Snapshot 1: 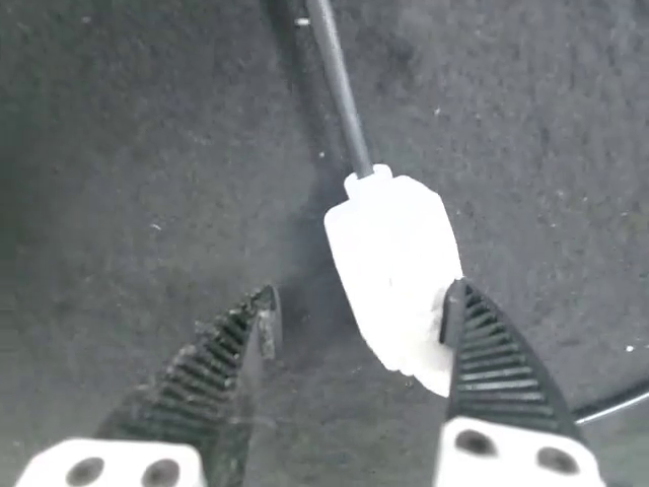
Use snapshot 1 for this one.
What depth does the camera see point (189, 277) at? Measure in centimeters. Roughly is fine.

14

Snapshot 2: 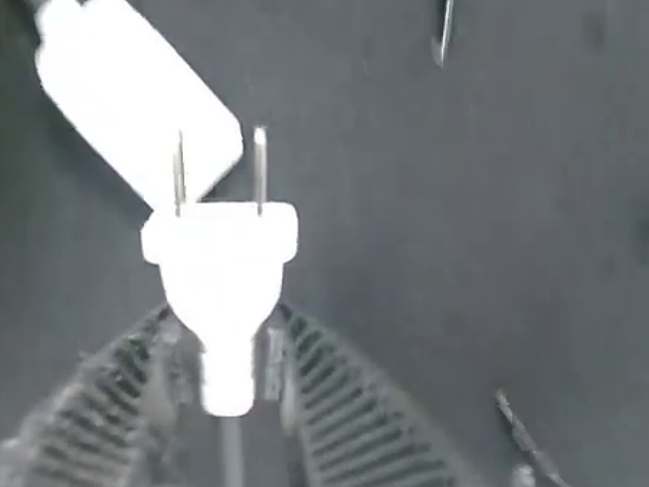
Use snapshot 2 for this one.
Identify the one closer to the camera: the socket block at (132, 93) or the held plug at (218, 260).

held plug

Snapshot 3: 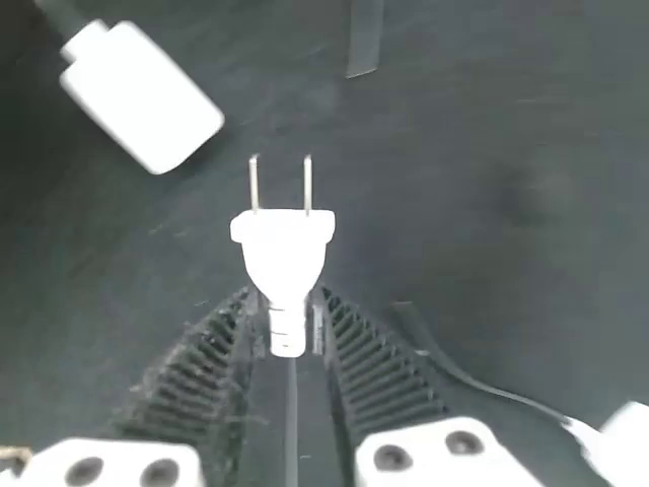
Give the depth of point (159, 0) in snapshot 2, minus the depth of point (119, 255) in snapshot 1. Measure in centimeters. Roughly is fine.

5

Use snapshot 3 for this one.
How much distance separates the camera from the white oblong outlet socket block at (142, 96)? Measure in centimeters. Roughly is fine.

17

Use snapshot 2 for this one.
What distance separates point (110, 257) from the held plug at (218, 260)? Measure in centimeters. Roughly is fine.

9

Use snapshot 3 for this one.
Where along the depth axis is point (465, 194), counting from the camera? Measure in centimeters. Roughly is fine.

23

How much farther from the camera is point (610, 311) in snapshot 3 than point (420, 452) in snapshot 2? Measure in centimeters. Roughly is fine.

18

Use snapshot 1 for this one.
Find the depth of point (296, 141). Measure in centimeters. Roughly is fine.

12

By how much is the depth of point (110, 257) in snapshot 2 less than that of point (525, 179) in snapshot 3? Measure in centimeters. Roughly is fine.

5

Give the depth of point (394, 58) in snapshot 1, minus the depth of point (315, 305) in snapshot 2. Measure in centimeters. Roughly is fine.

-9

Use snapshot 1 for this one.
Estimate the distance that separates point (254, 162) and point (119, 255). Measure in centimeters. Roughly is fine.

5

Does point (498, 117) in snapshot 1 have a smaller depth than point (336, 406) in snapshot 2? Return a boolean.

False

